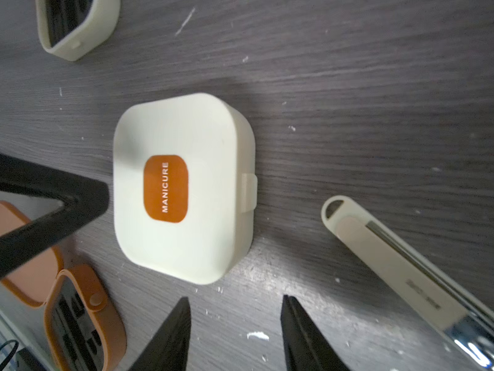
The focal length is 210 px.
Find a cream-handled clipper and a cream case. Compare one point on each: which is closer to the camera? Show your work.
Cream-handled clipper: pixel (420, 273), depth ≈ 9.4 cm
Cream case: pixel (180, 185), depth ≈ 11.9 cm
Comparison: 9.4 < 11.9
Closer: cream-handled clipper
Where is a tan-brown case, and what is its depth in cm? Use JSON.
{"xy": [77, 309], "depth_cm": 21.9}
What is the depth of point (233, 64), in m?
0.135
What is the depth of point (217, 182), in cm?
10.9
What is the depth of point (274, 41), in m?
0.123
